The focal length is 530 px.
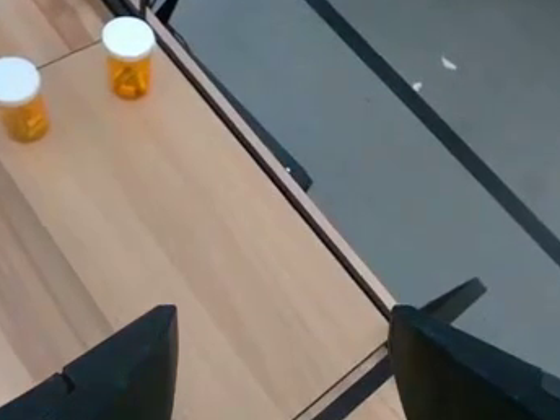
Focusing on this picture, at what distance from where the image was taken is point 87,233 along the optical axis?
44.6 centimetres

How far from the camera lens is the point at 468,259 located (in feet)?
5.211

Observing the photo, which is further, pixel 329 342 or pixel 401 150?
pixel 401 150

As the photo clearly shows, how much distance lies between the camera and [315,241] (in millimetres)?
491

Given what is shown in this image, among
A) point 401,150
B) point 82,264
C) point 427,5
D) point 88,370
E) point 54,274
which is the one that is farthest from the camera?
point 427,5

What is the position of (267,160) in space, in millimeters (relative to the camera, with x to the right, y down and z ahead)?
(-13, -49, 540)

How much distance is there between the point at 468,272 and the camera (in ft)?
5.146

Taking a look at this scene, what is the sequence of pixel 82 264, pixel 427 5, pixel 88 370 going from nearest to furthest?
pixel 88 370, pixel 82 264, pixel 427 5

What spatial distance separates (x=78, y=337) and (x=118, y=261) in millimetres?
79

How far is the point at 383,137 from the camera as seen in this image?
1722mm

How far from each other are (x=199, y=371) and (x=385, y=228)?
1.214 meters

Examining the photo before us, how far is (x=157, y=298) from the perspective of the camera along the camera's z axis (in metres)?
0.435

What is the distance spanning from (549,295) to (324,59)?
1009mm

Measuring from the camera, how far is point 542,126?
1887mm

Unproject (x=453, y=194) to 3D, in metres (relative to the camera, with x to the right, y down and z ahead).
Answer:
(0.530, -0.045, 1.682)

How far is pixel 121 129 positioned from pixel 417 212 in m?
1.259

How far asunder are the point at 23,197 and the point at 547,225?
1.621m

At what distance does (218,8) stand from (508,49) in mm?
1061

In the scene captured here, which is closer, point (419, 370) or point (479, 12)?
point (419, 370)

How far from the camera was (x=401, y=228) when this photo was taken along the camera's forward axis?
5.197 feet

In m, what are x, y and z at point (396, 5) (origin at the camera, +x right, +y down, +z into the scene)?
(0.418, -0.740, 1.998)

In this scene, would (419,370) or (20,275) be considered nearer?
(419,370)

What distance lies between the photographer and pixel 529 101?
192.5 cm
